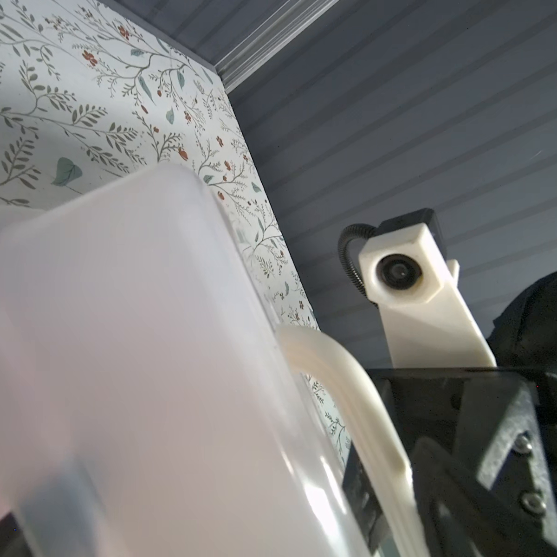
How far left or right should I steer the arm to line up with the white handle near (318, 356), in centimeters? Roughly 2.0 cm to the right for the white handle near (318, 356).
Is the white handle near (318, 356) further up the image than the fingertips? Yes.
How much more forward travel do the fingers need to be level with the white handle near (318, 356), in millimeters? Around 18 mm to go.
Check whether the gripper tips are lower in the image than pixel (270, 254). Yes.
